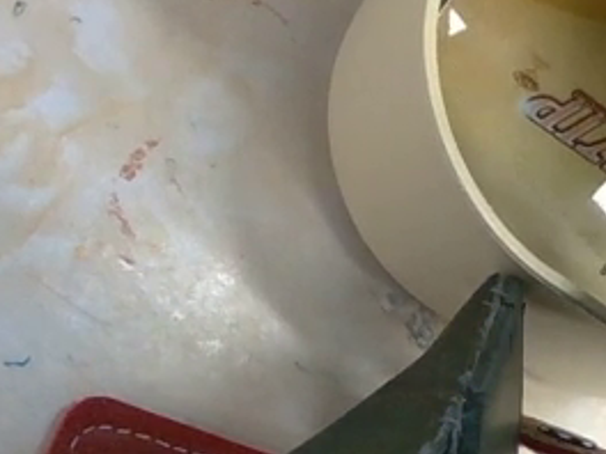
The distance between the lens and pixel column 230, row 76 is 17.8 centimeters.
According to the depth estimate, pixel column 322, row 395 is 17.3 centimeters from the camera.
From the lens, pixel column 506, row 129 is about 17.7 centimeters away.
